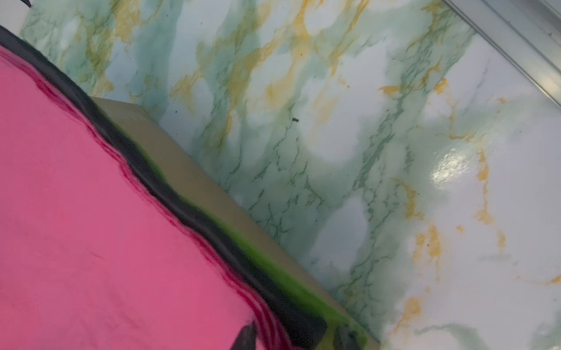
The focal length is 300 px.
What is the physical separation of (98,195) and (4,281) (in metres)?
0.108

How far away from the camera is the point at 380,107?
0.142 meters

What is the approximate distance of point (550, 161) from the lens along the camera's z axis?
0.385 feet

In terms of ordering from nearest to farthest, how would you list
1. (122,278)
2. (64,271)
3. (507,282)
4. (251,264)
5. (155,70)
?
(251,264) < (507,282) < (122,278) < (64,271) < (155,70)

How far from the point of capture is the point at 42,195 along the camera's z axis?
6.16 inches

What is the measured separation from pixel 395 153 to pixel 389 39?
5.1 centimetres

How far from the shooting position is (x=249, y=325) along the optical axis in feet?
0.291

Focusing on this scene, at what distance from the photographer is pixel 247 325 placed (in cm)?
8.8

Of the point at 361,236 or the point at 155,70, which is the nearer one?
the point at 361,236

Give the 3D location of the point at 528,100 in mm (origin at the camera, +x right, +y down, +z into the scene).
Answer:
(103, -29, 119)

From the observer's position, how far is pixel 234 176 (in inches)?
6.93

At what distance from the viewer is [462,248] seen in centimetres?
13.2

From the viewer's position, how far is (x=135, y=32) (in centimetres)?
20.0

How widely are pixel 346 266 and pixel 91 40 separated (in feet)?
0.738

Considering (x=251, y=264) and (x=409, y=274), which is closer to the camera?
(x=251, y=264)

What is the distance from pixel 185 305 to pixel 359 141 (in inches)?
4.17

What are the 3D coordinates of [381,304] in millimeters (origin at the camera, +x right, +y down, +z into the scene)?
(51, 61, 148)

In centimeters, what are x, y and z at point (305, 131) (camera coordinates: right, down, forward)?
(1.4, -2.2, 15.7)

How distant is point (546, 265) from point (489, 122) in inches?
2.41

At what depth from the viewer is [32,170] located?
0.497ft

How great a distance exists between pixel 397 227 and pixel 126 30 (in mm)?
206

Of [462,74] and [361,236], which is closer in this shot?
[462,74]

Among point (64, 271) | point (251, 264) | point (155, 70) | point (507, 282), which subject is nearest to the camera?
point (251, 264)
